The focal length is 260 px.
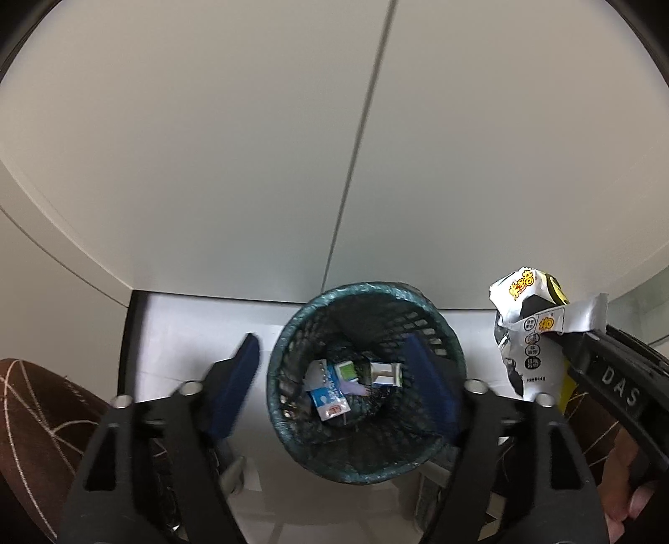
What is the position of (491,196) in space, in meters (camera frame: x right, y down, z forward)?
(0.147, -0.073, 0.197)

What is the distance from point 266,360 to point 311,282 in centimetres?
25.6

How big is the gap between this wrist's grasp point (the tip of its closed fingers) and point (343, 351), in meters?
0.42

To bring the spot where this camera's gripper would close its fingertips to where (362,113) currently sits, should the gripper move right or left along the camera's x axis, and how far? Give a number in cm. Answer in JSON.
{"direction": "right", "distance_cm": 2.0}

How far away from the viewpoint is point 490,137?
140mm

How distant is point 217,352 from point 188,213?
40.1 centimetres

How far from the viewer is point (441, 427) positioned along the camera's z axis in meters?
0.07

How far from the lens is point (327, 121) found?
146mm

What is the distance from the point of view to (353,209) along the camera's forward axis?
0.23m

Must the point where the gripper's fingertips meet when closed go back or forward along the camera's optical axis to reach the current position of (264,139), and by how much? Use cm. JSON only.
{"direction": "forward", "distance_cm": 2.7}

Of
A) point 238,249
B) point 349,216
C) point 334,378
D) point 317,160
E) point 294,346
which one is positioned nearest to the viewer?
point 317,160

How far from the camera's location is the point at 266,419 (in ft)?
1.61

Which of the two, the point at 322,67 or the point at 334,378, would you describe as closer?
the point at 322,67

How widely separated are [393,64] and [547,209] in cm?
22.1

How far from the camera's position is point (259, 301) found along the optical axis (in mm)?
581

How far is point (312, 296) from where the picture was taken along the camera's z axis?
1.493 feet

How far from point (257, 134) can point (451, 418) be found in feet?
0.63

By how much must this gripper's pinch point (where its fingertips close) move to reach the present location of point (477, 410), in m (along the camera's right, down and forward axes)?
(0.047, 0.009, -0.065)

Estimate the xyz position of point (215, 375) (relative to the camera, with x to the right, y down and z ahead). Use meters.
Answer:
(-0.044, 0.037, 0.084)

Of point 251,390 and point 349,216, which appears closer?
point 349,216

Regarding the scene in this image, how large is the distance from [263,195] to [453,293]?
0.37m

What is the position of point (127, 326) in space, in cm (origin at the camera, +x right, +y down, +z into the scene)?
(-54.3, 13.7, 51.4)

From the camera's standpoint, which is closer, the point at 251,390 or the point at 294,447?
the point at 294,447

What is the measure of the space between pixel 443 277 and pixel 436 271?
25mm

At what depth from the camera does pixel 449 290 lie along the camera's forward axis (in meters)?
0.41

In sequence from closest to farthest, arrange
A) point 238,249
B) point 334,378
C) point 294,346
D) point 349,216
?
point 349,216
point 238,249
point 294,346
point 334,378

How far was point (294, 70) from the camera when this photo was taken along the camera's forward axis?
0.11 metres
